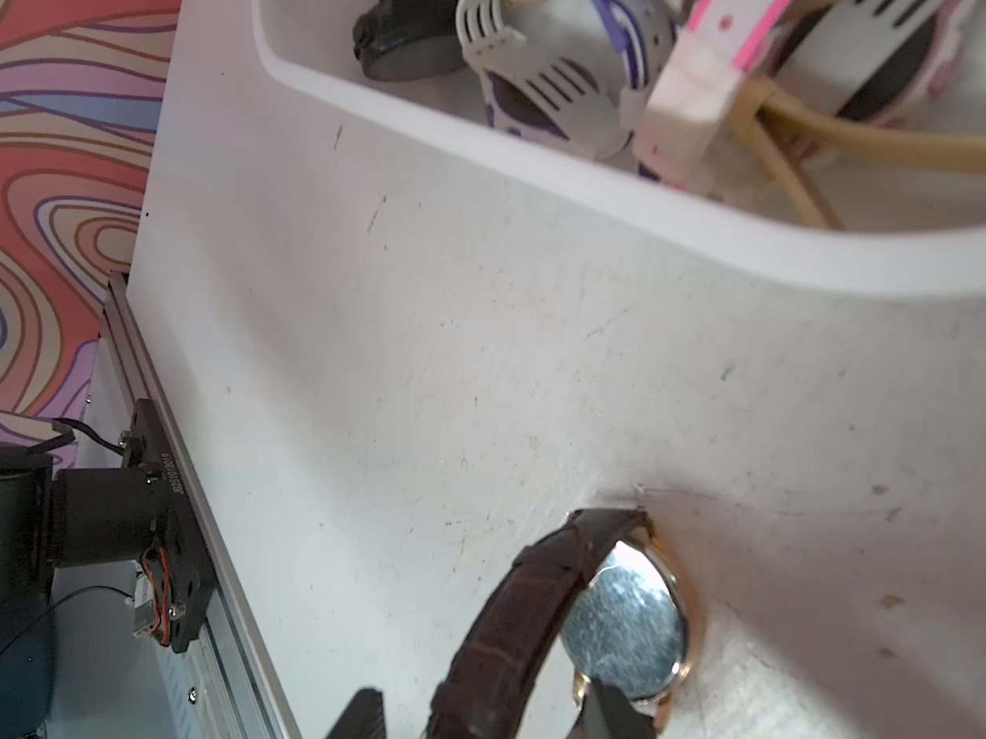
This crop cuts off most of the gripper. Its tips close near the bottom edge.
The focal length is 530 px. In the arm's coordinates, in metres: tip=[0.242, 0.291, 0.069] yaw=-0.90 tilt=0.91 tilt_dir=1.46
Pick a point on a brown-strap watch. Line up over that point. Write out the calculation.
Brown-strap watch: pixel (630, 629)
Where the gripper would land: (497, 715)
Gap right in the picture ≈ 0.000 m
Gap up in the picture ≈ 0.005 m
Picture right, in the arm's axes = (cos(yaw), sin(yaw)) = (cos(-0.90), sin(-0.90)) = (0.622, -0.783)
Picture up, in the arm's axes = (-sin(yaw), cos(yaw)) = (0.783, 0.622)
Move = gap right · picture right + gap up · picture up = 0.000 · (0.622, -0.783) + 0.005 · (0.783, 0.622) = (0.004, 0.003) m
Target = tip + move = (0.242, 0.291) + (0.004, 0.003) = (0.246, 0.294) m
Length of the move = √(0.004² + 0.003²) = 0.005 m
Already lined up (within 0.02 m)? 0.005 < 0.02, so yes
